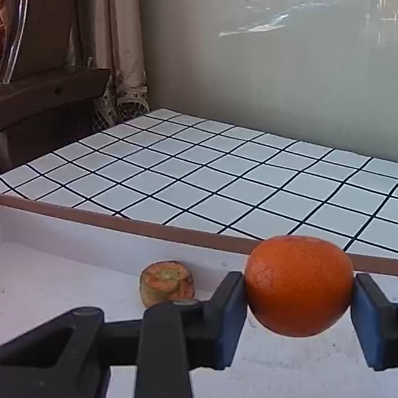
Between pixel column 239, row 124 and pixel column 37, row 224, the one closer to the camera is pixel column 37, row 224.
Depth-wise, of pixel column 315, row 82 and pixel column 275, row 394, the nearer is pixel column 275, row 394.
From pixel column 37, row 224 to pixel column 315, row 82 it is 36.3 centimeters.
The depth of pixel column 341, row 140 is 53.1 centimeters.
In this image, the depth of pixel column 250, row 105 is roughly 60.7 centimeters.
The real-world distance between pixel column 239, row 124 and pixel column 250, row 105 is approximately 3.5 centimeters.
